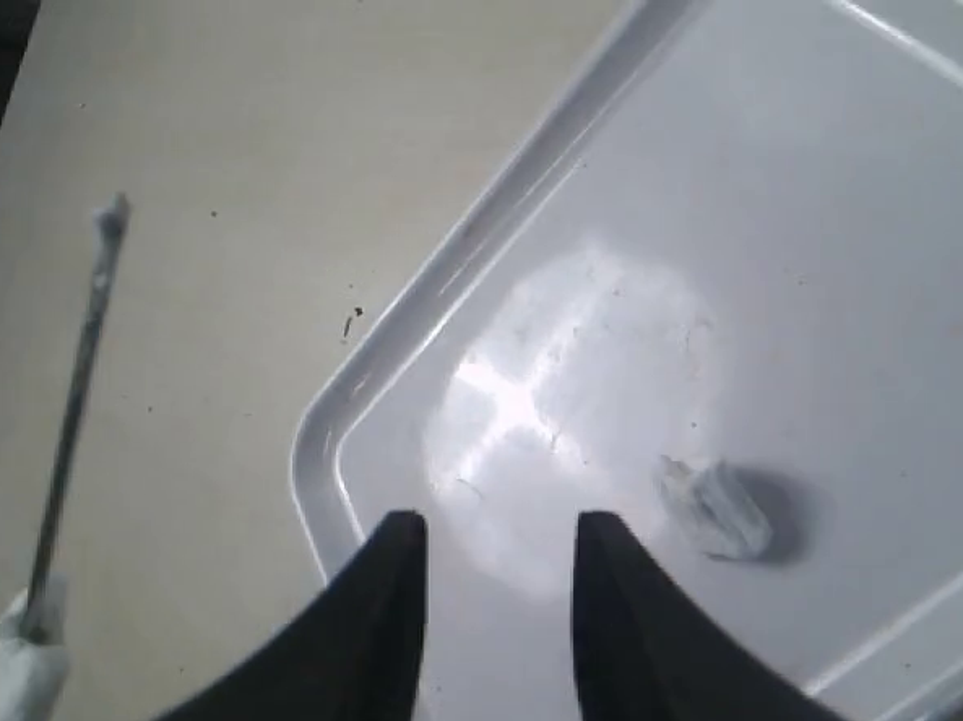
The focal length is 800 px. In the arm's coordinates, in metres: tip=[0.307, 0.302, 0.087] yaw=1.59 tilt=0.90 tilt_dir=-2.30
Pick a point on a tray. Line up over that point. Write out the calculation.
Tray: pixel (747, 255)
Going straight down, the gripper lands at: (769, 557)
Error right in the image ≈ -0.003 m
Error up in the image ≈ 0.076 m
Image right, in the arm's axes = (cos(yaw), sin(yaw)) = (cos(1.59), sin(1.59)) = (-0.019, 1.000)
Image up, in the arm's axes = (-sin(yaw), cos(yaw)) = (-1.000, -0.019)
Move = error right × image right + error up × image up = -0.003 × (-0.019, 1.000) + 0.076 × (-1.000, -0.019) = (-0.076, -0.004) m
New position = tip + move = (0.307, 0.302) + (-0.076, -0.004) = (0.231, 0.298) m
Length of the move = √((-0.076)² + (-0.004)²) = 0.076 m
Lined up before moving (within 0.02 m)? 0.076 ≥ 0.02, so no
